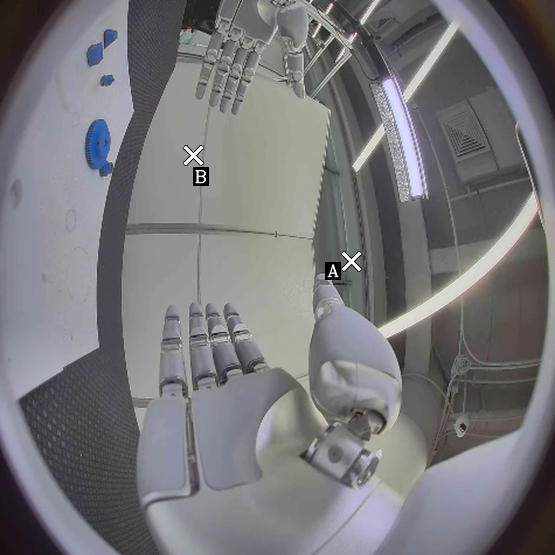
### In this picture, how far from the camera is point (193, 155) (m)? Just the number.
0.76

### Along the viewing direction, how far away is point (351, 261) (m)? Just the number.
2.23

